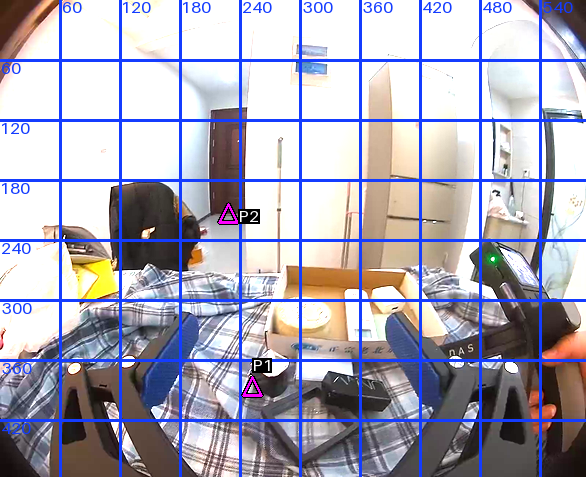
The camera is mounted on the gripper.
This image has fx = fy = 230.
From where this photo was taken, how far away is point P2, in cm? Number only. 431
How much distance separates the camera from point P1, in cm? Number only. 21
